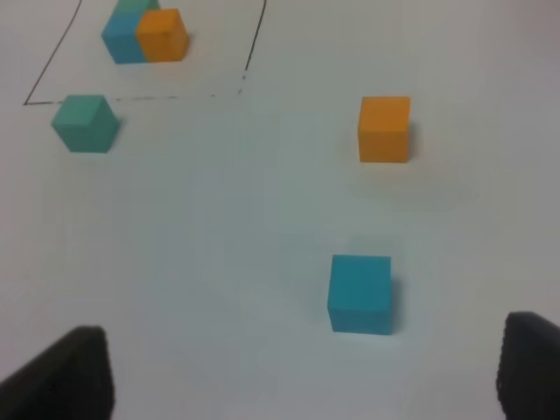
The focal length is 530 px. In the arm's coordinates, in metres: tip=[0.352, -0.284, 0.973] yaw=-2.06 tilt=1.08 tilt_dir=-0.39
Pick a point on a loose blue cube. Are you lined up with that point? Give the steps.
Loose blue cube: at (360, 293)
Going straight down, the gripper lands: below the picture
Gap right in the picture ~ 0.014 m
Gap up in the picture ~ 0.129 m
Picture right, in the arm's axes = (cos(yaw), sin(yaw)) = (cos(-2.06), sin(-2.06)) = (-0.470, -0.883)
Picture up, in the arm's axes = (-sin(yaw), cos(yaw)) = (0.883, -0.470)
Move = gap right * picture right + gap up * picture up = 0.014 * (-0.470, -0.883) + 0.129 * (0.883, -0.470) = (0.107, -0.073) m
New position = tip + move = (0.352, -0.284) + (0.107, -0.073) = (0.459, -0.357) m
Distance to move = sqrt(0.107**2 + (-0.073)**2) = 0.130 m
Lined up (within 0.02 m)? 0.130 >= 0.02, so no
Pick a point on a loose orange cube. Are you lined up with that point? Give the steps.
Loose orange cube: at (383, 129)
Going straight down, the gripper lands: below the picture
Gap right in the picture ~ 0.048 m
Gap up in the picture ~ 0.274 m
Picture right, in the arm's axes = (cos(yaw), sin(yaw)) = (cos(-2.06), sin(-2.06)) = (-0.470, -0.883)
Picture up, in the arm's axes = (-sin(yaw), cos(yaw)) = (0.883, -0.470)
Move = gap right * picture right + gap up * picture up = 0.048 * (-0.470, -0.883) + 0.274 * (0.883, -0.470) = (0.219, -0.171) m
New position = tip + move = (0.352, -0.284) + (0.219, -0.171) = (0.571, -0.455) m
Distance to move = sqrt(0.219**2 + (-0.171)**2) = 0.278 m
Lined up (within 0.02 m)? 0.278 >= 0.02, so no
